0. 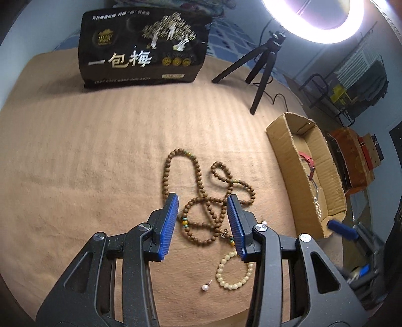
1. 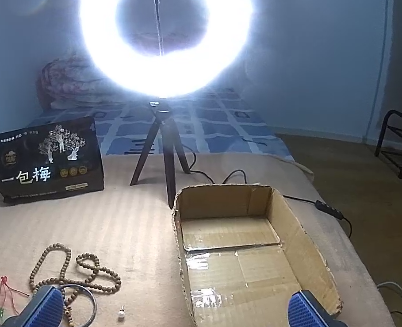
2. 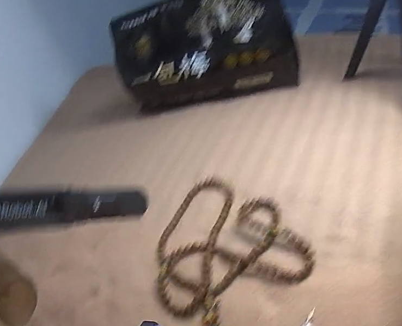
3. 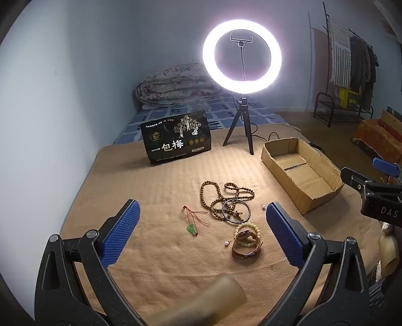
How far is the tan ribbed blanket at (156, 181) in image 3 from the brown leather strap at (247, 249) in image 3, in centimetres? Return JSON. {"answer_cm": 33.0}
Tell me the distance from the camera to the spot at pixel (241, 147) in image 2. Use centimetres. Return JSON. {"answer_cm": 35.9}
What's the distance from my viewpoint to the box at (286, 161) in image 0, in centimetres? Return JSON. {"answer_cm": 26.5}
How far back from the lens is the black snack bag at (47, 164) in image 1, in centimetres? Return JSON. {"answer_cm": 48.5}
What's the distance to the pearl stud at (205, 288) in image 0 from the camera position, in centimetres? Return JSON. {"answer_cm": 14.6}
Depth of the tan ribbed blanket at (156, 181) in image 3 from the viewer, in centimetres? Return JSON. {"answer_cm": 46.7}
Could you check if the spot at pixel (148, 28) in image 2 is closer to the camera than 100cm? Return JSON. {"answer": true}
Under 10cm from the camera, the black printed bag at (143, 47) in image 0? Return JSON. {"answer": false}
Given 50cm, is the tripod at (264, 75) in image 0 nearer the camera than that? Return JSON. {"answer": true}
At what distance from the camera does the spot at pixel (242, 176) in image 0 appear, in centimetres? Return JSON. {"answer_cm": 24.7}
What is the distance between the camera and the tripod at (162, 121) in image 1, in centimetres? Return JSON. {"answer_cm": 49.3}
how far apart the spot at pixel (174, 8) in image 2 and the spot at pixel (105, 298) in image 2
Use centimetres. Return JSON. {"answer_cm": 34.5}
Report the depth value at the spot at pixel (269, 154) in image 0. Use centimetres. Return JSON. {"answer_cm": 29.4}
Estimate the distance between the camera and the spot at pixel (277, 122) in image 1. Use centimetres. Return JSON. {"answer_cm": 188.8}
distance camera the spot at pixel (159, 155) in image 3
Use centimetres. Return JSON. {"answer_cm": 52.2}
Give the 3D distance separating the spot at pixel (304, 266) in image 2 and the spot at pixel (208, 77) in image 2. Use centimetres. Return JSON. {"answer_cm": 28.0}
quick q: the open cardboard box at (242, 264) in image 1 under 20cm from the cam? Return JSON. {"answer": false}
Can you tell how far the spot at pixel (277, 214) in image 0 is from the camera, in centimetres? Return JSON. {"answer_cm": 23.8}
